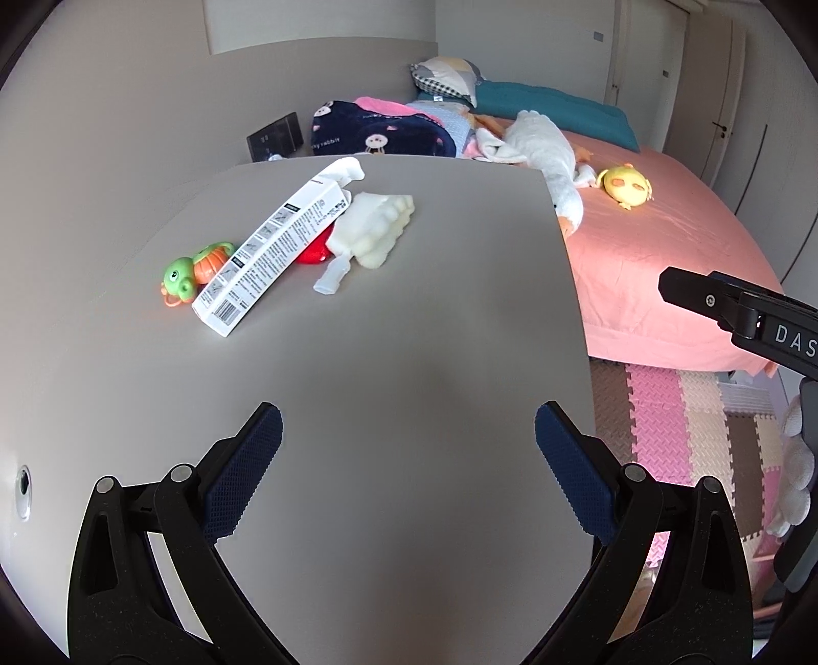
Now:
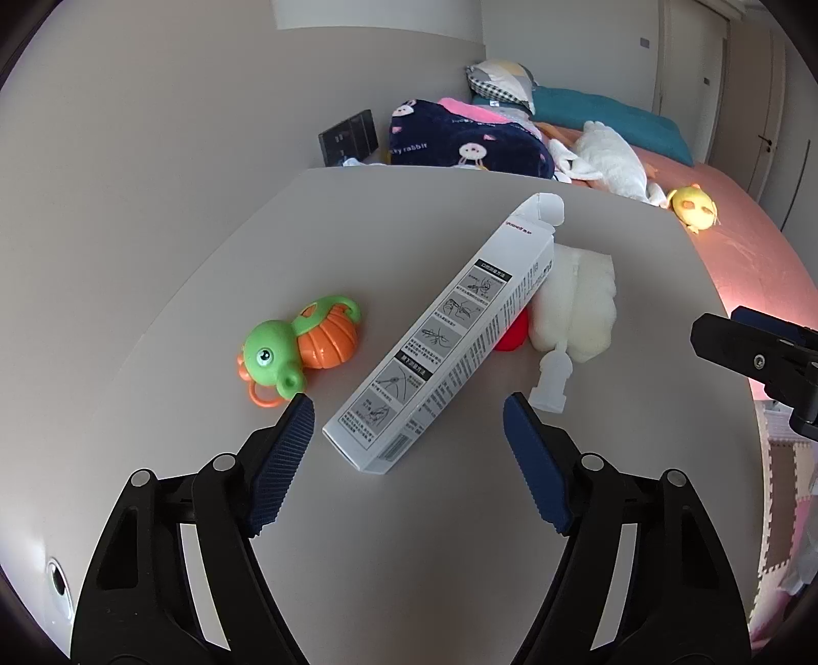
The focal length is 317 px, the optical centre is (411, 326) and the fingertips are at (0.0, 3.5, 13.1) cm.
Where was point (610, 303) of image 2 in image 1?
[383, 225]
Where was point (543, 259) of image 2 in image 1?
[330, 198]
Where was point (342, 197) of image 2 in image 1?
[252, 184]
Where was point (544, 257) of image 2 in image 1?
[330, 196]
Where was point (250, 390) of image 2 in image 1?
[165, 299]
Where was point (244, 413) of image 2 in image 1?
[161, 316]
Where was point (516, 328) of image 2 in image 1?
[316, 244]
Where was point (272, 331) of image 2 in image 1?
[180, 261]
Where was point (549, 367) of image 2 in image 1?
[332, 266]
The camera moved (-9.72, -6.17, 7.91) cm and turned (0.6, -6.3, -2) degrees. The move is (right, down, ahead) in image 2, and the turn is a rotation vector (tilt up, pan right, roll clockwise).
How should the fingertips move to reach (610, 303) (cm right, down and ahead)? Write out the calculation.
In image 1: (383, 225)
Lens distortion: too large to triangulate
Depth ≈ 14.5 cm
Right of the camera ≈ 10.6 cm
Down from the camera ≈ -1.2 cm
From the fingertips = (right, down, depth) − fingertips = (10.6, -1.2, 14.5) − (0.0, 3.5, 13.1) = (10.6, -4.7, 1.4) cm
Between the fingers? no
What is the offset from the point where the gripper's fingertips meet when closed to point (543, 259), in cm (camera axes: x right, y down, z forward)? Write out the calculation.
In image 1: (330, 198)
Lens distortion: too large to triangulate
Depth ≈ 14.4 cm
Right of the camera ≈ 6.5 cm
Down from the camera ≈ -3.3 cm
From the fingertips = (right, down, depth) − fingertips = (6.5, -3.3, 14.4) − (0.0, 3.5, 13.1) = (6.5, -6.8, 1.3) cm
Between the fingers? no
